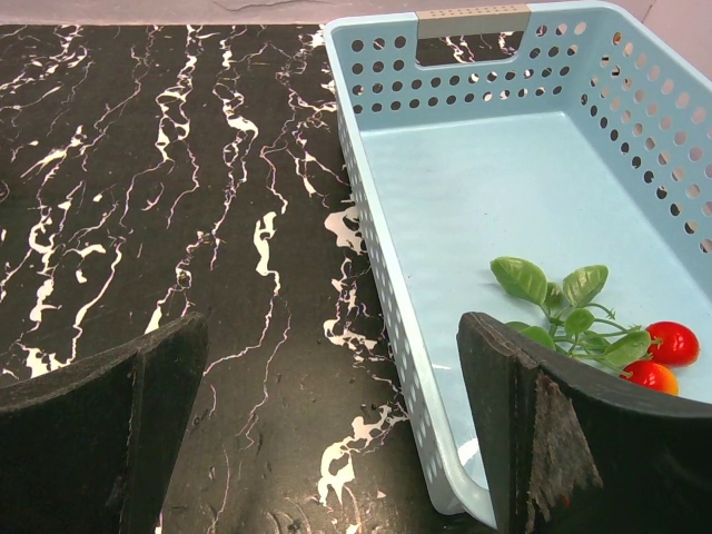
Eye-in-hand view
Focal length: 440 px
Robot self-check: advance 300mm in gripper direction; still short of the blue basket seen at (x=564, y=160)?
A. No B. Yes
=> A
Please report the left/right offset of the blue basket seen at (x=564, y=160) from the gripper.
A. right: 167mm B. left: 167mm
=> A
